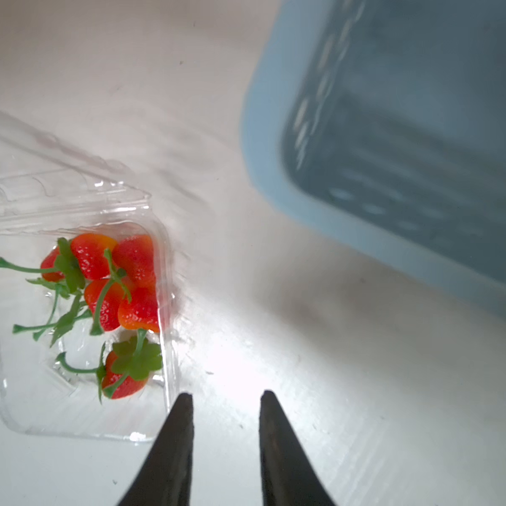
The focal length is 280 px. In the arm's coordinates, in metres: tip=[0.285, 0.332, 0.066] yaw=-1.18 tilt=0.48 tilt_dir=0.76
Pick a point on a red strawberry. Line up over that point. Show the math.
Red strawberry: pixel (133, 254)
Spot straight below the gripper: (236, 352)
Offset right in the picture ≈ -0.055 m
Offset up in the picture ≈ 0.048 m
Picture right, in the arm's axes = (cos(yaw), sin(yaw)) = (cos(-1.18), sin(-1.18)) = (0.381, -0.925)
Picture up, in the arm's axes = (-sin(yaw), cos(yaw)) = (0.925, 0.381)
Move = offset right × picture right + offset up × picture up = -0.055 × (0.381, -0.925) + 0.048 × (0.925, 0.381) = (0.023, 0.069) m
Goal = tip + move = (0.285, 0.332) + (0.023, 0.069) = (0.308, 0.401) m
Distance to move = √(0.023² + 0.069²) = 0.073 m
Lined up already (within 0.02 m)? 0.073 ≥ 0.02, so no
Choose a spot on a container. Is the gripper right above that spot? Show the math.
Container: pixel (431, 118)
Spot straight below the gripper: (236, 352)
Offset right in the picture ≈ 0.087 m
Offset up in the picture ≈ 0.106 m
Picture right, in the arm's axes = (cos(yaw), sin(yaw)) = (cos(-1.18), sin(-1.18)) = (0.381, -0.925)
Picture up, in the arm's axes = (-sin(yaw), cos(yaw)) = (0.925, 0.381)
Move = offset right × picture right + offset up × picture up = 0.087 × (0.381, -0.925) + 0.106 × (0.925, 0.381) = (0.131, -0.040) m
Goal = tip + move = (0.285, 0.332) + (0.131, -0.040) = (0.416, 0.292) m
Distance to move = √(0.131² + (-0.040)²) = 0.137 m
Lined up (within 0.02 m)? 0.137 ≥ 0.02, so no
